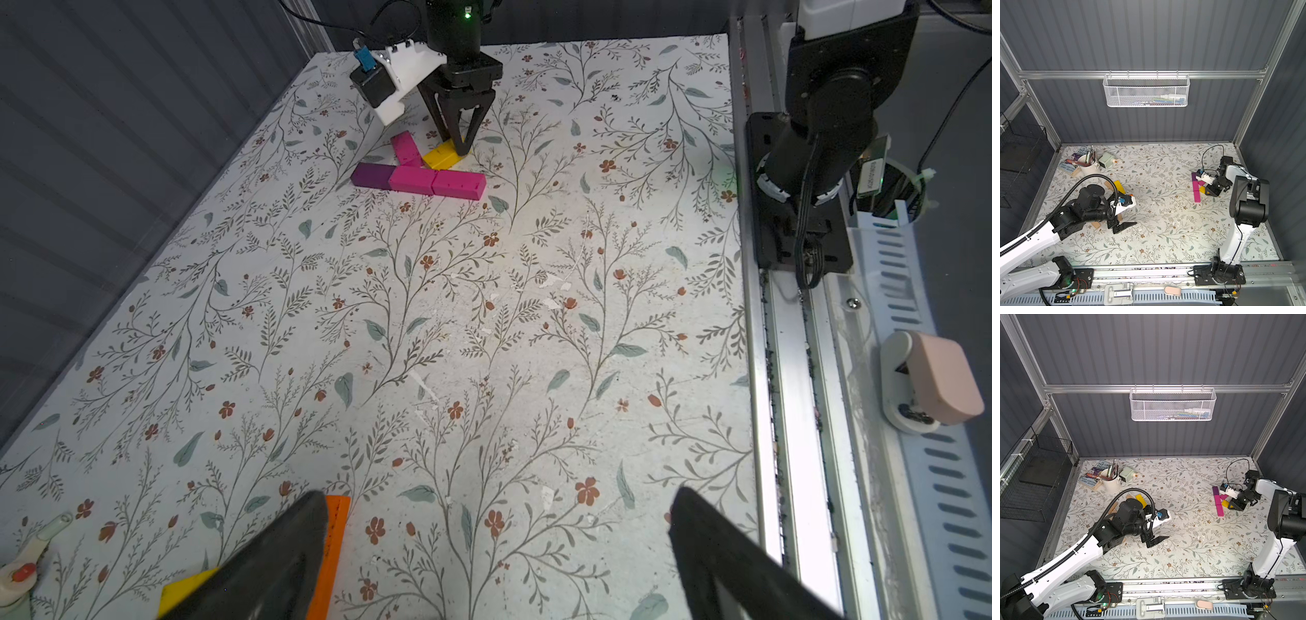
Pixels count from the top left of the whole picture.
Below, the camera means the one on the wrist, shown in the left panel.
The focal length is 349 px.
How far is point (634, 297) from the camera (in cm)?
32.8
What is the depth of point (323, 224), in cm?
44.2
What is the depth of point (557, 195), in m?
0.40
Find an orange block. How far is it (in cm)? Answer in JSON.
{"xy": [334, 548], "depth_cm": 26.7}
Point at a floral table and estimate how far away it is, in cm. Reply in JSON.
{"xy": [483, 348], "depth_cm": 32.9}
